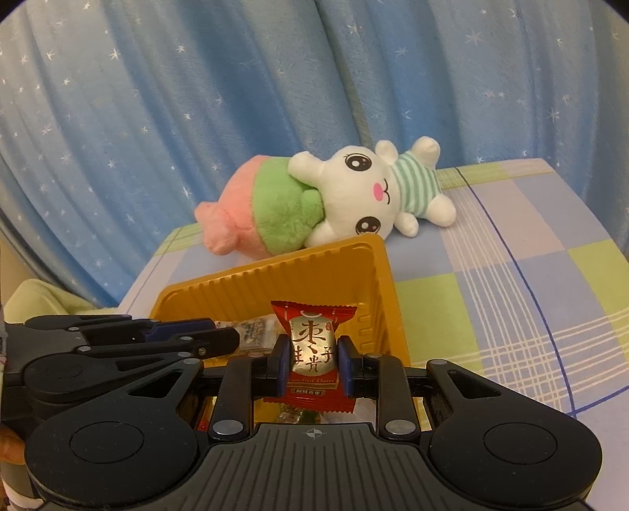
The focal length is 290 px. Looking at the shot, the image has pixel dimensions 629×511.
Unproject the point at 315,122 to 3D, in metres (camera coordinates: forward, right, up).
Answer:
(0.439, 0.002, 0.245)

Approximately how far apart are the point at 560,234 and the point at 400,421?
352 millimetres

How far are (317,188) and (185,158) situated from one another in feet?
1.27

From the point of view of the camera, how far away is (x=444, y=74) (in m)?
0.39

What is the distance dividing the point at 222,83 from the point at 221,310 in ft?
1.46

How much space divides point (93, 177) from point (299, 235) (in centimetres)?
67.0

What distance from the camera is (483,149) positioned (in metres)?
0.44

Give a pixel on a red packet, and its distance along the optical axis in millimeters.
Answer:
[313, 350], 137 millimeters

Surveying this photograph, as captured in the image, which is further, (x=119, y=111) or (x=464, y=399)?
(x=119, y=111)

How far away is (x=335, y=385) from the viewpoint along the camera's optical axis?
134mm

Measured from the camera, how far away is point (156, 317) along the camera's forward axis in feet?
1.00

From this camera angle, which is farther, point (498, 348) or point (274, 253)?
point (274, 253)

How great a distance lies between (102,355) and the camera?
11.4cm

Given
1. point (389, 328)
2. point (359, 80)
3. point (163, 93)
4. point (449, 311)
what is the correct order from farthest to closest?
point (163, 93) → point (359, 80) → point (449, 311) → point (389, 328)

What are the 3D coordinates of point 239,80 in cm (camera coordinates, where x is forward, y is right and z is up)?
(49.4, -15.1, 39.0)

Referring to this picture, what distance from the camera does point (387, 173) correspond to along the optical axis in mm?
319

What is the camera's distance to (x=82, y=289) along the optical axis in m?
0.96

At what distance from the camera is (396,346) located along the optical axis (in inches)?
7.28
